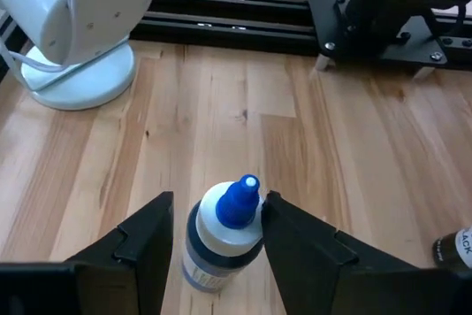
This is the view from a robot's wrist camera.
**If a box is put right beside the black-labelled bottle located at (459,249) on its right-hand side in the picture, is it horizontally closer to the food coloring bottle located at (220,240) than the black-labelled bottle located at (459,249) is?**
no

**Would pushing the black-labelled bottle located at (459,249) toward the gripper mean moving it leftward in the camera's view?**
yes

